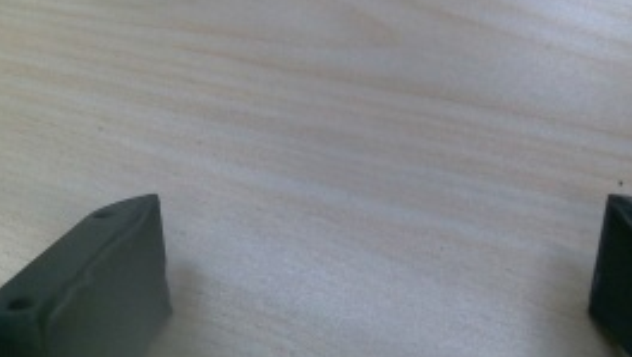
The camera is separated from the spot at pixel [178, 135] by 15.9 cm.
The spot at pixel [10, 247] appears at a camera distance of 14.3 cm.
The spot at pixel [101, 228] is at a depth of 8.6 cm.
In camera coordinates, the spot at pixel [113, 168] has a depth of 15.4 cm.
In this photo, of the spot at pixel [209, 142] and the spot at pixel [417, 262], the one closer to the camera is the spot at pixel [417, 262].
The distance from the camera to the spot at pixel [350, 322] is 12.7 cm.
